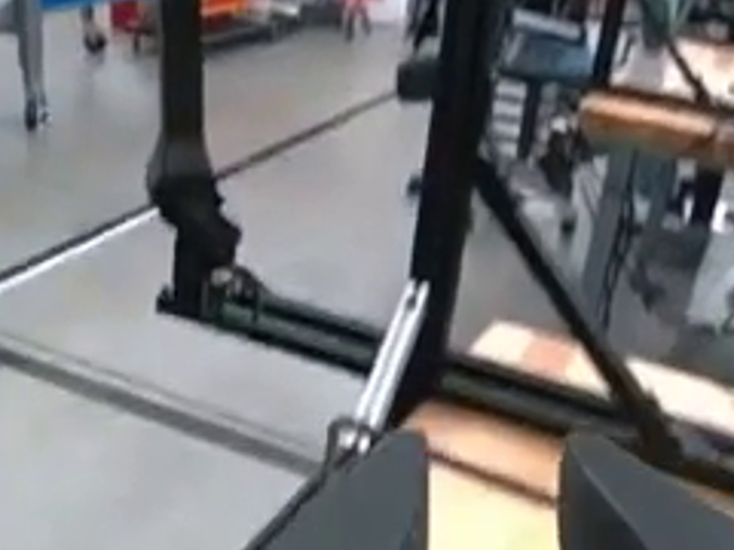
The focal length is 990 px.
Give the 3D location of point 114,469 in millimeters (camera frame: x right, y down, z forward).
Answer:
(-518, 400, 2023)

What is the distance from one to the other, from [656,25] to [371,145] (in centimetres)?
182.1

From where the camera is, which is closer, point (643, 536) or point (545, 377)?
point (643, 536)

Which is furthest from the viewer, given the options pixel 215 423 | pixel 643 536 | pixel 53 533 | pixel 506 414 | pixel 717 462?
pixel 215 423

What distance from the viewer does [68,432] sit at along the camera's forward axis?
2128 mm

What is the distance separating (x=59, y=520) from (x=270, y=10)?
373.0 cm

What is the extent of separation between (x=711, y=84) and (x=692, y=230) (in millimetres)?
1216

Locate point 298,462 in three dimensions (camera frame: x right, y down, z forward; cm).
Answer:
(-14.7, 40.4, 210.3)

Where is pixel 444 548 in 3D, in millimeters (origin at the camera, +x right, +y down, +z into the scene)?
(57, 199, 705)

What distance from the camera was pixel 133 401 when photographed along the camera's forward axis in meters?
2.251

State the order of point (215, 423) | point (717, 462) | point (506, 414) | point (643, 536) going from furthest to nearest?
1. point (215, 423)
2. point (506, 414)
3. point (717, 462)
4. point (643, 536)

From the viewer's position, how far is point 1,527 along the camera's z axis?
182.1 centimetres

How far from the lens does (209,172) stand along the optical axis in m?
0.923

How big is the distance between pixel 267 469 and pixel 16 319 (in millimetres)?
888

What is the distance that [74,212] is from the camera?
3198 mm

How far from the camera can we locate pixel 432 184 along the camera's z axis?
2.780 feet

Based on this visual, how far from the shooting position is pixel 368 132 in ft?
13.860

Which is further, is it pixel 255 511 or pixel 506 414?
pixel 255 511

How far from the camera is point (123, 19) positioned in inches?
170.25

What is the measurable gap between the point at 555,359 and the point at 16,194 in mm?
2691

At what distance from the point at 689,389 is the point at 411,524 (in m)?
0.940

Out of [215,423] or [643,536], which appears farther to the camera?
[215,423]

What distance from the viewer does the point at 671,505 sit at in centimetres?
8.3
